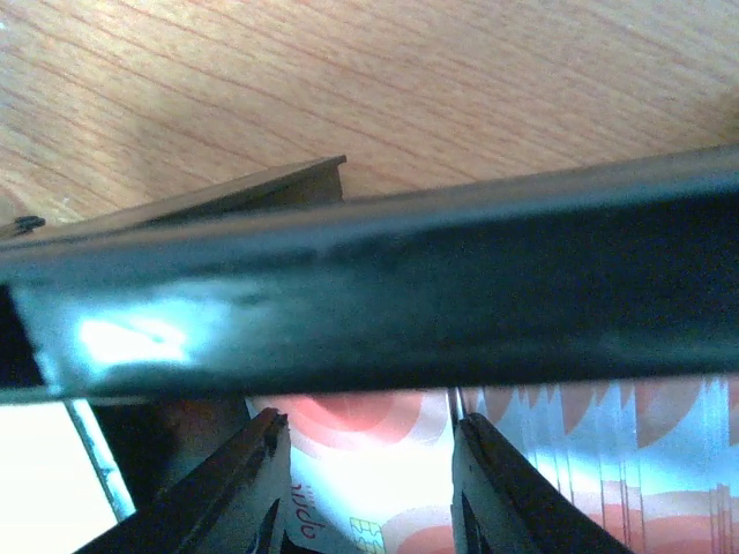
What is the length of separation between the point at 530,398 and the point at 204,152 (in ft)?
0.310

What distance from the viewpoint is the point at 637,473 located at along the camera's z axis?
107 millimetres

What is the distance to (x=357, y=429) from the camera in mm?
113

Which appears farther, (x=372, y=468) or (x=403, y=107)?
(x=372, y=468)

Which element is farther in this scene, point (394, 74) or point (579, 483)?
point (579, 483)

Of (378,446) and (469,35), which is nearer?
(469,35)

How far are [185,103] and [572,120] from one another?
0.081 meters

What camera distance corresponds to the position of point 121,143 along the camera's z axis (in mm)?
105

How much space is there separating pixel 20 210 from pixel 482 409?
0.127m

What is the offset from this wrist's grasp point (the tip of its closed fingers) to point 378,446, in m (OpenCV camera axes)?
(0.001, 0.011, 0.018)

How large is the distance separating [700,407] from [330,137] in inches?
3.96

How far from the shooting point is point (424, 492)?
116 millimetres

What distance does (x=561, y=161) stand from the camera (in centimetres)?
9.0

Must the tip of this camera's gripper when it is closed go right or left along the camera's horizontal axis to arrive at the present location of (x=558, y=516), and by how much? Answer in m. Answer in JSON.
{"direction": "right", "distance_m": 0.021}

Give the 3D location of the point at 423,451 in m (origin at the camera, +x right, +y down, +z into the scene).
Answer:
(0.013, 0.044, 0.112)

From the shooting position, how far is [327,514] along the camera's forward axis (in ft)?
0.406

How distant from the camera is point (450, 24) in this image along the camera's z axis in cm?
8.6

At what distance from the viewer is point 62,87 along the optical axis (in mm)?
102

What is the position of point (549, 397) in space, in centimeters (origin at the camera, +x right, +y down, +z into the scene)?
(4.2, 2.9, 10.5)

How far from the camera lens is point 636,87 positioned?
3.31 inches

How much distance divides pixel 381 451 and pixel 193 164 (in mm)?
83

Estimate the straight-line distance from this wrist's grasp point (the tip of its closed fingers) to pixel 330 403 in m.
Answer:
0.020

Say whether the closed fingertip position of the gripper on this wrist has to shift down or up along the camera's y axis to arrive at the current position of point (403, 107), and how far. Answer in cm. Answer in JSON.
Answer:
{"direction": "up", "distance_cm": 6.7}

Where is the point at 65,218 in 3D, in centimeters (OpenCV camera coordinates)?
(-7.7, -1.4, 11.4)

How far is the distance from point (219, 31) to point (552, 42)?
0.218ft
